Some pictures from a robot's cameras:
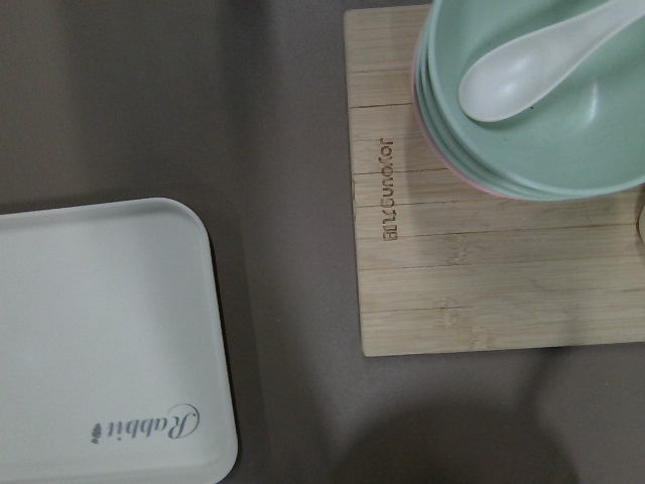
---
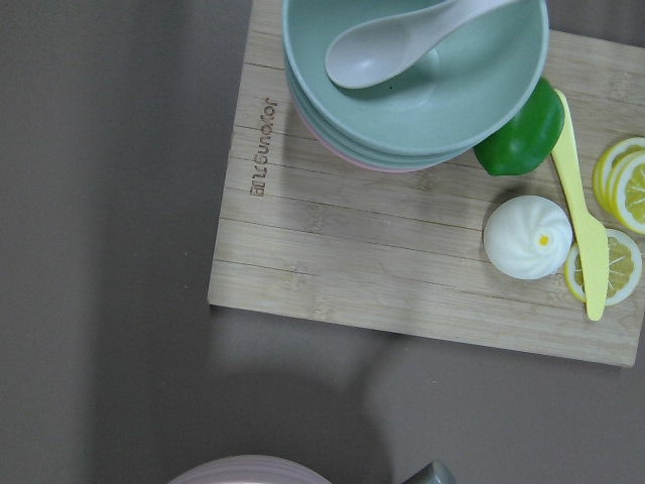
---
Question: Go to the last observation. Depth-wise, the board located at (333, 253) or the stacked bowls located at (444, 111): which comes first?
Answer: The stacked bowls.

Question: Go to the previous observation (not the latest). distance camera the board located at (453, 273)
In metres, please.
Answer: 0.326 meters.

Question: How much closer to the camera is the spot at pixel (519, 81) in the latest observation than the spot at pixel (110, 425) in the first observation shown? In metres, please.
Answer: 0.120 meters.

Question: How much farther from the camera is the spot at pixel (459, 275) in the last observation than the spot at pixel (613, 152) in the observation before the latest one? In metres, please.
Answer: 0.114 meters.

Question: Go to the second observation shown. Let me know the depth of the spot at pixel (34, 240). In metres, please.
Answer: 0.347 meters.

